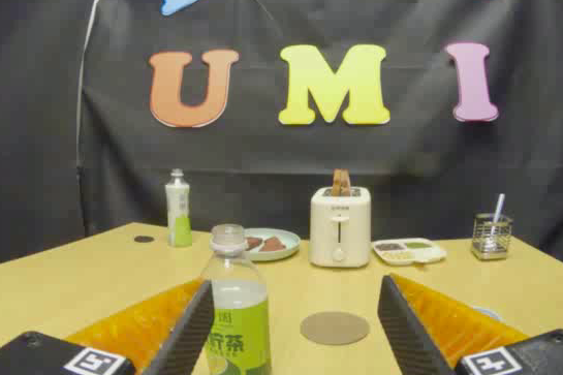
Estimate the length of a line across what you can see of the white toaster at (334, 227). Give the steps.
Real span ≈ 12.3 cm
Opposite edges: (311, 227), (370, 227)
Apparent span = 370 - 311 = 59 px
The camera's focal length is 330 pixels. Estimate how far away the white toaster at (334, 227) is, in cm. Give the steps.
Depth = focal length * real span / apparent span = 330 * 12.3 / 59 = 68.8 cm
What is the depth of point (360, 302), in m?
0.472
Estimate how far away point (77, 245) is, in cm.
66.0
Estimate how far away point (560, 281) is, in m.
0.433
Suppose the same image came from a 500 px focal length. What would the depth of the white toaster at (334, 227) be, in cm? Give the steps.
Depth = focal length * real span / apparent span = 500 * 12.3 / 59 = 104.2 cm
